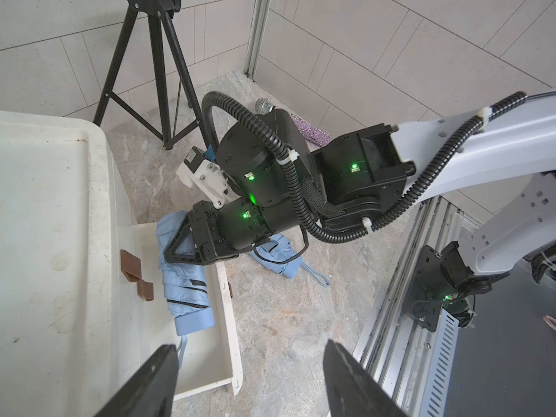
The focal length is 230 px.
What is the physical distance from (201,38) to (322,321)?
0.711 m

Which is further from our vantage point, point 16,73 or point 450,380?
point 450,380

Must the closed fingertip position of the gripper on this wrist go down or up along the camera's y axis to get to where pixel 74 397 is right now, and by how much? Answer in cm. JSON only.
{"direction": "down", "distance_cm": 5.2}

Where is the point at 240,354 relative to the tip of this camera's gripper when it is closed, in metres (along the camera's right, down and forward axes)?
(-0.052, 0.174, 0.283)

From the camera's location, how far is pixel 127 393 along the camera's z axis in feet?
0.195

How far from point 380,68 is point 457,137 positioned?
57.3 centimetres

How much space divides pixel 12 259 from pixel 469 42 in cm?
81.3

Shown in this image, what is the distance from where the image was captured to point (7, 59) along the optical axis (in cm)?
32.9

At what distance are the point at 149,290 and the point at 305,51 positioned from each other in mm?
750

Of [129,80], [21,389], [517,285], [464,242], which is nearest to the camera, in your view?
[21,389]

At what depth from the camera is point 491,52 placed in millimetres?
556

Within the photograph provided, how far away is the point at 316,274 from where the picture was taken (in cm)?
49.9

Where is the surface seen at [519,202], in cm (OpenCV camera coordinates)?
(33.3, -0.7, 36.5)

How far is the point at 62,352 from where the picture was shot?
0.132 metres

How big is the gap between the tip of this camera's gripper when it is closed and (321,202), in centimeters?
13.6

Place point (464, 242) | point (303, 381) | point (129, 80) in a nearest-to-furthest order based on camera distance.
point (303, 381), point (464, 242), point (129, 80)

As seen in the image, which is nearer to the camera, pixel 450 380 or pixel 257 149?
pixel 257 149

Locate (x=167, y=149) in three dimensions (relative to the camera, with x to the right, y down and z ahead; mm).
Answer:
(-263, -130, 532)

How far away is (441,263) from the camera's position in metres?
0.521

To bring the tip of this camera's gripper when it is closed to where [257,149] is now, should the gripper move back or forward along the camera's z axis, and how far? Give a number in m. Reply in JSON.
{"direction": "forward", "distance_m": 0.104}

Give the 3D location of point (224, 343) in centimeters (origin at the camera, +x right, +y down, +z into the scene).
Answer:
(-8.2, 19.1, 33.6)

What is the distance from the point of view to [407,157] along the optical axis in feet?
0.690

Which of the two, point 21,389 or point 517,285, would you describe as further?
point 517,285

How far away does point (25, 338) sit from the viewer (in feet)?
0.423

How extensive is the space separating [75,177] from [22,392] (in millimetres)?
154

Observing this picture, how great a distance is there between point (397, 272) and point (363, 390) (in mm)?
572

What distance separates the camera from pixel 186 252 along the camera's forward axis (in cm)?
29.1
